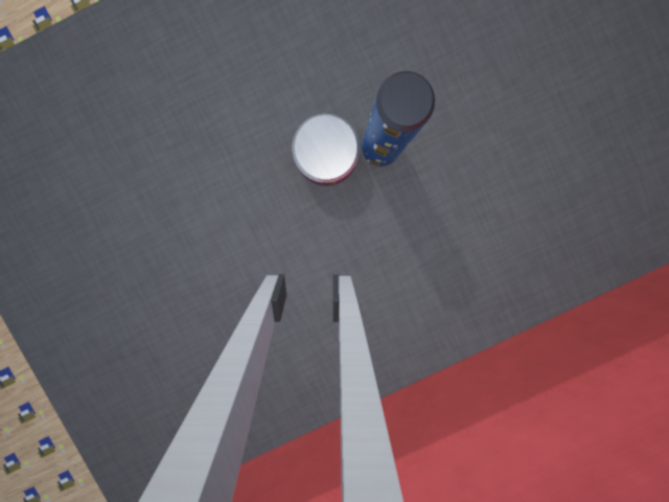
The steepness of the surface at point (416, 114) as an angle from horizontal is 0 degrees.
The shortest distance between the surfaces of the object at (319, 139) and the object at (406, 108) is 0.6 centimetres.
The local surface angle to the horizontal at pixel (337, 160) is 0 degrees.
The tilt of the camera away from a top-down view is 3 degrees.
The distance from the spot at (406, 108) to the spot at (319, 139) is 12.9 centimetres.
